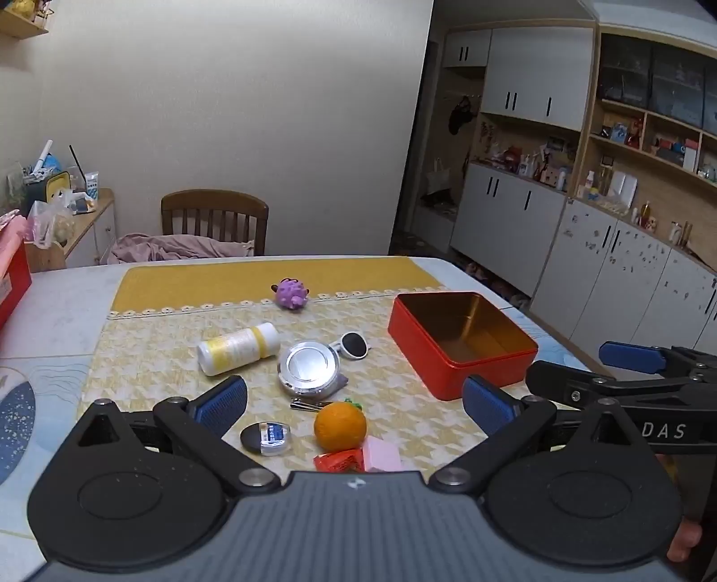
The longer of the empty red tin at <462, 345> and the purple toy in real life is the empty red tin.
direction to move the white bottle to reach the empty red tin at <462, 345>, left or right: right
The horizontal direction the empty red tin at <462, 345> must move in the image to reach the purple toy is left.
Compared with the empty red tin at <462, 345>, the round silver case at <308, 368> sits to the left in the photo.
